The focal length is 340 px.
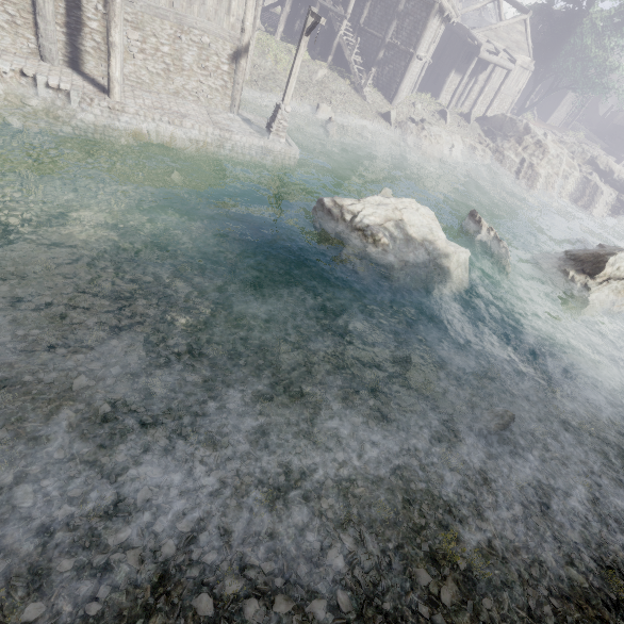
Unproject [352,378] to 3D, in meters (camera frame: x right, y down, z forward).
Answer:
(1.02, 1.62, 8.41)

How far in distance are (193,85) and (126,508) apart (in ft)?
54.5

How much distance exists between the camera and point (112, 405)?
6186 millimetres

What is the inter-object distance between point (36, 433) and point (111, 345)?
201 centimetres

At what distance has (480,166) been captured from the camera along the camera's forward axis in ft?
85.9

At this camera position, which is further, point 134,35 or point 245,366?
point 134,35

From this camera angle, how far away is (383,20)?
23.9 m

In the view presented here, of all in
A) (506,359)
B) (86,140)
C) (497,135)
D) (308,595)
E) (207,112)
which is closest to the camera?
(308,595)

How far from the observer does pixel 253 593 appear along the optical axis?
15.1ft

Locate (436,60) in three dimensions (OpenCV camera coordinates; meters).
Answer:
(11.83, -24.00, 31.44)

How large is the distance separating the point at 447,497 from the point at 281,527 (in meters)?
3.26

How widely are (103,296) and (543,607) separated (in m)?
10.1

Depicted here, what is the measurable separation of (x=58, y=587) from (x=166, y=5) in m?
17.5

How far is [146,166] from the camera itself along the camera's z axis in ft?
40.5

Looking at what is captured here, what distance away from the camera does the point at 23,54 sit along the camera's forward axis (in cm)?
1234

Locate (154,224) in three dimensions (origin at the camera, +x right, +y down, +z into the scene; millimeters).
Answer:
(-4780, -2694, 10404)

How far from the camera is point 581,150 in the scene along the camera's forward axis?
1376 inches

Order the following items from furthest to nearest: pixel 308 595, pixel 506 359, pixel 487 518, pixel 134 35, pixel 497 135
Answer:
pixel 497 135, pixel 134 35, pixel 506 359, pixel 487 518, pixel 308 595

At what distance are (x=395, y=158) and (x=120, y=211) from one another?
17.6m

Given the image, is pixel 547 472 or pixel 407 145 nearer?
pixel 547 472

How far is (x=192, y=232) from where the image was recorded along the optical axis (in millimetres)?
10703

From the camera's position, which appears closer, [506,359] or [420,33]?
[506,359]

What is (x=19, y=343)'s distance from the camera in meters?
6.47
